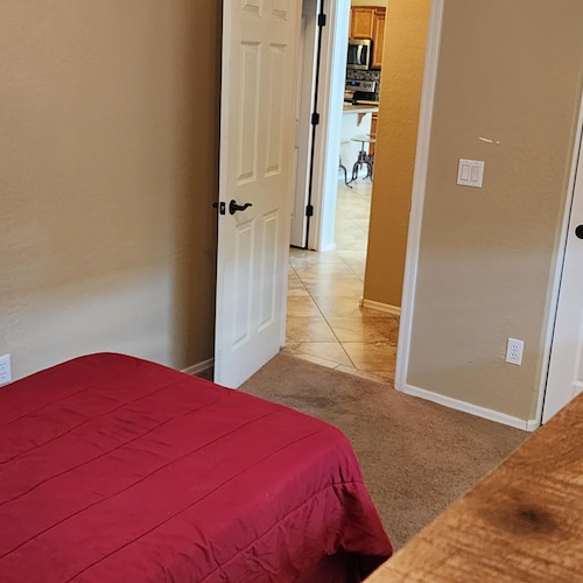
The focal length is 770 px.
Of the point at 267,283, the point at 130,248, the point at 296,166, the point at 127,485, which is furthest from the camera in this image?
the point at 296,166

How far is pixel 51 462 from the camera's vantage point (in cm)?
178

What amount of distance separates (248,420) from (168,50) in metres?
1.92

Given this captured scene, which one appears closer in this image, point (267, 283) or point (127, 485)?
point (127, 485)

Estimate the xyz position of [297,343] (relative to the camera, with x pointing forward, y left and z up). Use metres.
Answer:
(4.44, -0.04, -0.30)

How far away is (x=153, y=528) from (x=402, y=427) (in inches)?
82.5

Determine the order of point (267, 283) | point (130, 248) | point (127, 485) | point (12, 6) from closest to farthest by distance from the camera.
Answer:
point (127, 485)
point (12, 6)
point (130, 248)
point (267, 283)

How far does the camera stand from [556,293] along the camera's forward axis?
336 centimetres

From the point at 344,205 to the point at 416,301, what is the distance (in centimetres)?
510

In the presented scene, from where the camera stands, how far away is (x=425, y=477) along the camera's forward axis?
310 cm

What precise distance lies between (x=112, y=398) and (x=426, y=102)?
2.06 meters

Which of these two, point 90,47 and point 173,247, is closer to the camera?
point 90,47

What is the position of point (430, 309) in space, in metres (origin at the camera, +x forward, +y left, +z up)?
(3.66, -0.66, -0.08)

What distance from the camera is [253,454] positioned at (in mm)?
1881

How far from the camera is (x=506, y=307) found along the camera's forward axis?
3.46 metres

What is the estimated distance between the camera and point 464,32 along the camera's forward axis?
3.30 metres

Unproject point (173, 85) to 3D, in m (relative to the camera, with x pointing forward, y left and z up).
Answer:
(3.38, 0.52, 0.90)

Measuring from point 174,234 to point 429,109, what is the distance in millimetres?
1288

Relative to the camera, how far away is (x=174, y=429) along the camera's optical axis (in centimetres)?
196

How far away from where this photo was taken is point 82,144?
9.91ft

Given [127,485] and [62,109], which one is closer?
[127,485]

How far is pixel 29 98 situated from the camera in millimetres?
2778

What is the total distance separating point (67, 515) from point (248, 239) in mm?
2205
